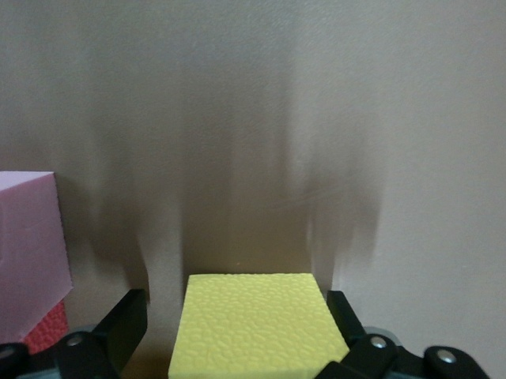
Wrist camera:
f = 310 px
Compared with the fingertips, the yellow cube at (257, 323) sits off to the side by 1.1 cm right.
